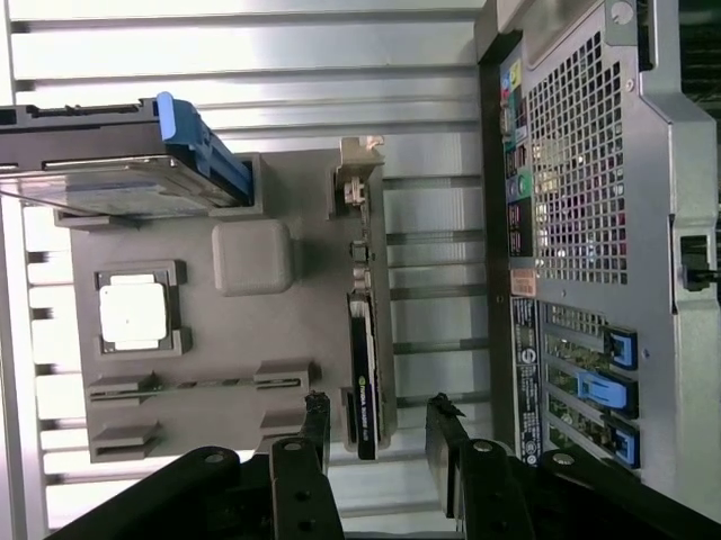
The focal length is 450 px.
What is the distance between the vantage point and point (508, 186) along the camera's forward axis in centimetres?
29.8

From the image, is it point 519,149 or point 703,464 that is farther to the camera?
point 519,149

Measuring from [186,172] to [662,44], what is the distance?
192 mm

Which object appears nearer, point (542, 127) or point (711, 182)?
point (711, 182)

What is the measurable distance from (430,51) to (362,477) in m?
0.313

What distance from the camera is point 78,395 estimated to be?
315 mm

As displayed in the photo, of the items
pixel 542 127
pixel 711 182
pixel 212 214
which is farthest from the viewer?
pixel 212 214

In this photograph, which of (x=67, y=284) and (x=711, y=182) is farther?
(x=67, y=284)

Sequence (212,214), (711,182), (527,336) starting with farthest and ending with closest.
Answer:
(527,336) > (212,214) > (711,182)

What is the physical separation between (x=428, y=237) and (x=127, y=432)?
246mm

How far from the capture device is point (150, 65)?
1.018ft

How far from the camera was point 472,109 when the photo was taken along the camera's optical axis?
318 millimetres

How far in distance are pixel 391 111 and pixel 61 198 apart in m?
0.213

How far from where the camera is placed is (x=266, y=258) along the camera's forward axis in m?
0.169

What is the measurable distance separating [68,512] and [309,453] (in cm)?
32.7

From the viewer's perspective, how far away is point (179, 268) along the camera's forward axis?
300 millimetres

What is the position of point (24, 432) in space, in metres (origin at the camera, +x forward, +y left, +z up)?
(0.315, 0.241, -0.113)

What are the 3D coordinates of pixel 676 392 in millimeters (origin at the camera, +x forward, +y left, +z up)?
(156, -113, -42)

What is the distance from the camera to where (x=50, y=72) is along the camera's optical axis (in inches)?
12.15

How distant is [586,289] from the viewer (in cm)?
21.2

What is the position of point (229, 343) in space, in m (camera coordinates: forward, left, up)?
(0.311, 0.091, -0.048)

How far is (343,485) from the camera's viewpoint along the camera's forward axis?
1.059ft

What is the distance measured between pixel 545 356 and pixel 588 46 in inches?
7.51
